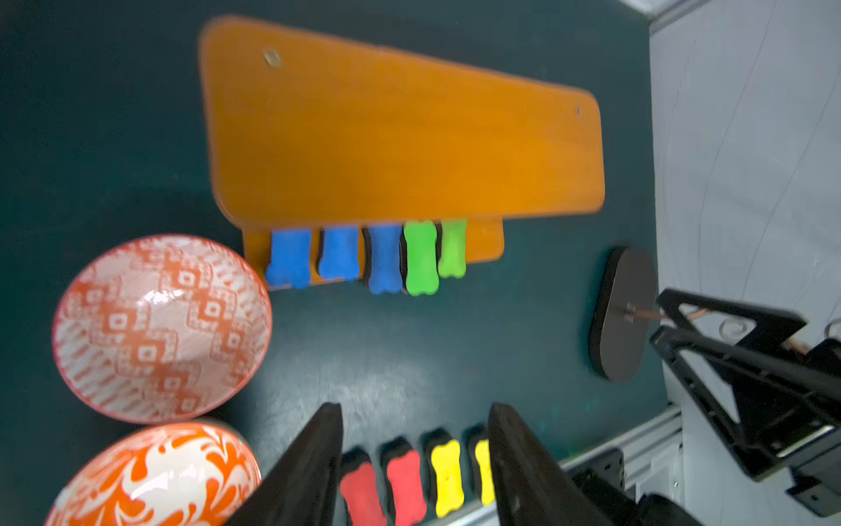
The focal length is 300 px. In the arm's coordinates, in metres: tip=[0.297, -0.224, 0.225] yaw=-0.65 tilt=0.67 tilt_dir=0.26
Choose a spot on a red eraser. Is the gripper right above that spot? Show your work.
Red eraser: at (357, 486)
Where the gripper would land: (320, 318)
Error right in the picture ≈ 0.034 m
Error up in the picture ≈ -0.152 m
Picture right, in the arm's axes = (cos(yaw), sin(yaw)) = (cos(-0.65), sin(-0.65)) = (0.796, -0.605)
Picture up, in the arm's axes = (-sin(yaw), cos(yaw)) = (0.605, 0.796)
Move = error right × picture right + error up × picture up = 0.034 × (0.796, -0.605) + (-0.152) × (0.605, 0.796) = (-0.065, -0.142) m
Target = tip + move = (0.297, -0.224) + (-0.065, -0.142) = (0.232, -0.366) m
Length of the move = √((-0.065)² + (-0.142)²) = 0.156 m
Lined up (within 0.02 m)? 0.156 ≥ 0.02, so no
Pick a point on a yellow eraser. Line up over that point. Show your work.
Yellow eraser: at (445, 455)
Where the gripper would land: (320, 318)
Error right in the picture ≈ 0.132 m
Error up in the picture ≈ -0.149 m
Picture right, in the arm's axes = (cos(yaw), sin(yaw)) = (cos(-0.65), sin(-0.65)) = (0.796, -0.605)
Picture up, in the arm's axes = (-sin(yaw), cos(yaw)) = (0.605, 0.796)
Move = error right × picture right + error up × picture up = 0.132 × (0.796, -0.605) + (-0.149) × (0.605, 0.796) = (0.015, -0.198) m
Target = tip + move = (0.297, -0.224) + (0.015, -0.198) = (0.312, -0.422) m
Length of the move = √(0.015² + (-0.198)²) = 0.199 m
Lined up before the move (within 0.02 m)? 0.199 ≥ 0.02, so no
